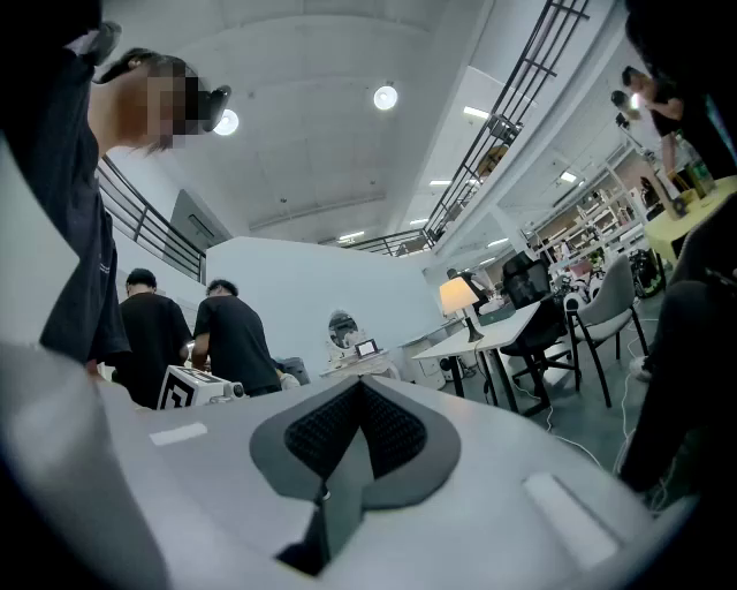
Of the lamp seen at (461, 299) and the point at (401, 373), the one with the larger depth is the point at (401, 373).
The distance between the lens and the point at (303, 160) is 3.81 m.
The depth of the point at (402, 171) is 4.75 m.
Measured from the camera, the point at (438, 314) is 2.95 m away.
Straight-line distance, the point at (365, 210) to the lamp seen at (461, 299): 5.95 m.
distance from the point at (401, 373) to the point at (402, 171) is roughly 5.53 m
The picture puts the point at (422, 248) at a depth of 5.37 m.
